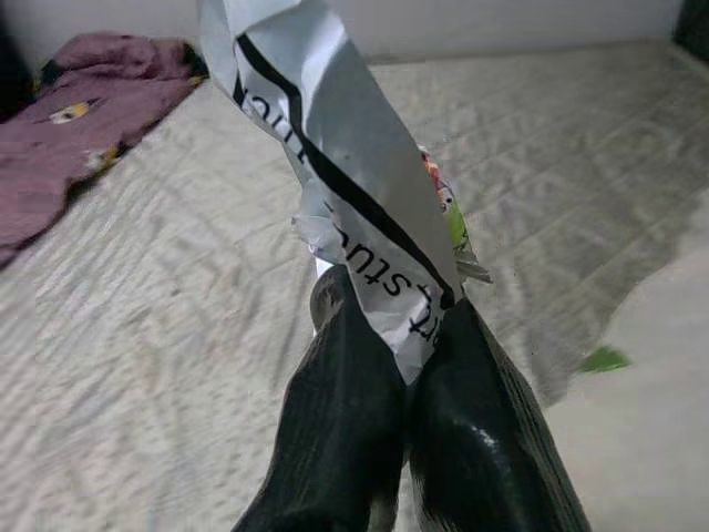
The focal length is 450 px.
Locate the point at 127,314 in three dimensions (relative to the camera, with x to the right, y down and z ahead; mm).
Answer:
(-304, 68, 607)

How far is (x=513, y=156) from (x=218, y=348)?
57.7 cm

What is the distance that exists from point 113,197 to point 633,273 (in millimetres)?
855

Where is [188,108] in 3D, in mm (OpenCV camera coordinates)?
(-410, -385, 1118)

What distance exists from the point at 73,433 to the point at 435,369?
545 millimetres

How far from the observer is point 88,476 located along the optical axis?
44.3 centimetres

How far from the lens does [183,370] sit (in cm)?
52.4

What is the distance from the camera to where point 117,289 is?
25.46 inches

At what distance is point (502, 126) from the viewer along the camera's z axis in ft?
2.828

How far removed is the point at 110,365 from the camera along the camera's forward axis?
0.544 metres

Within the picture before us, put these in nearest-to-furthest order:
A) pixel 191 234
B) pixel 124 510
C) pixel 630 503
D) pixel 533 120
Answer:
pixel 630 503 < pixel 124 510 < pixel 191 234 < pixel 533 120

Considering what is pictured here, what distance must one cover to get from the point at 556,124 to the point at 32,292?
926 millimetres

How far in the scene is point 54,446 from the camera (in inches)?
18.58

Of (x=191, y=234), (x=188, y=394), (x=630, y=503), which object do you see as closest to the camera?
(x=630, y=503)

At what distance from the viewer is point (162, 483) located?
426 millimetres

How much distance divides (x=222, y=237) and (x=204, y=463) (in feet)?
1.184

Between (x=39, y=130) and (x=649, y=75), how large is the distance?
1.368 meters

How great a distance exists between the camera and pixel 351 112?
64mm

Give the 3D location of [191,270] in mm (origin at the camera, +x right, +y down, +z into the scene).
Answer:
(-237, 11, 657)

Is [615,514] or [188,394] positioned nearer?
[615,514]

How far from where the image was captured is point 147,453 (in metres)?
0.452

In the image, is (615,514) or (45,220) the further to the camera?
(45,220)

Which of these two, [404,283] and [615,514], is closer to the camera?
[404,283]
